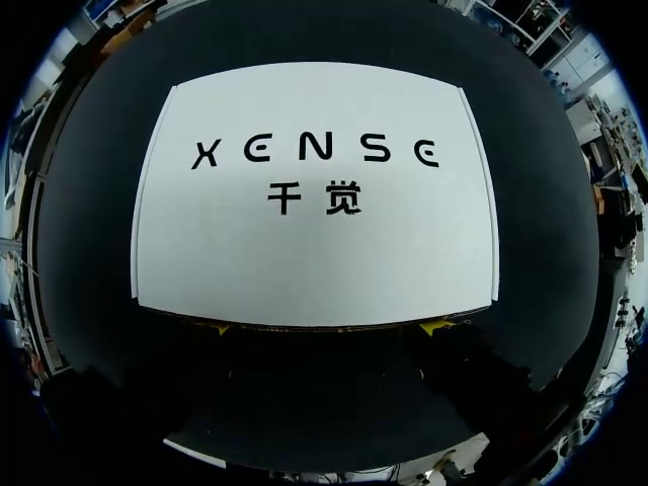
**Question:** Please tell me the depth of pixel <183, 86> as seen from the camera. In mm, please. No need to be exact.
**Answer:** 82 mm

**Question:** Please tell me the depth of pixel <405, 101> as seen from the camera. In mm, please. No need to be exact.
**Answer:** 83 mm

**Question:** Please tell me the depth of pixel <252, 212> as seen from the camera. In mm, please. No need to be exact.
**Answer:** 76 mm

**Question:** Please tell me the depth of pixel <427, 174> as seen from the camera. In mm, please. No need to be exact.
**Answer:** 80 mm

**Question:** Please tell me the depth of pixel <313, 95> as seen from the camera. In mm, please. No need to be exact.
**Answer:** 82 mm

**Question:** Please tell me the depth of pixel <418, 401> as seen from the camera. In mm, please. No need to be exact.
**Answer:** 113 mm

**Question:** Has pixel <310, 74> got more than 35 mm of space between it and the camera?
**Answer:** yes

